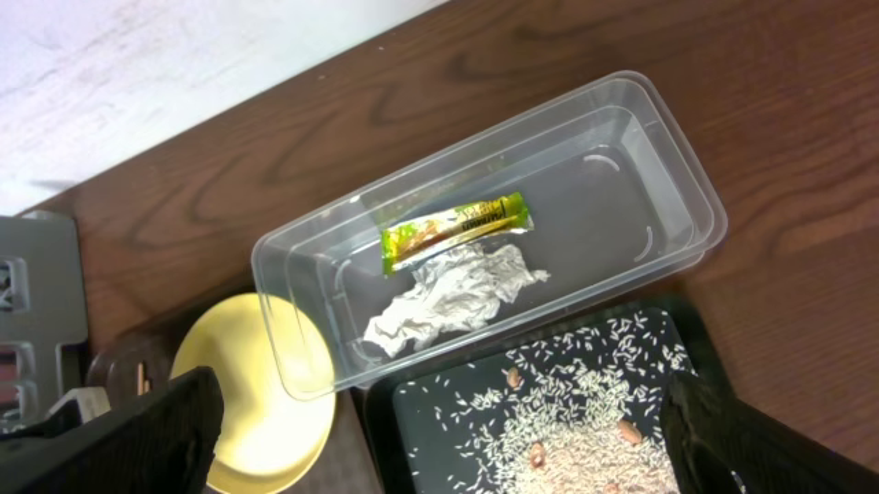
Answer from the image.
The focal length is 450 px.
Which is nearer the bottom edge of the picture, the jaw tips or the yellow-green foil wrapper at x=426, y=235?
The jaw tips.
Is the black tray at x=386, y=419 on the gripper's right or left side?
Left.
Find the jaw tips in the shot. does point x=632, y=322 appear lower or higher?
Higher.
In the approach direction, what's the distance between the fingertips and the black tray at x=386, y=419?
8.9 inches.
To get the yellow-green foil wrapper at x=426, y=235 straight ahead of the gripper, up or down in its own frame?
Down.
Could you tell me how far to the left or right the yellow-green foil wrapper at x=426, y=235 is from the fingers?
Left 0.4 inches.
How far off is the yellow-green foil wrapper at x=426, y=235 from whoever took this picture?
15.5 inches.
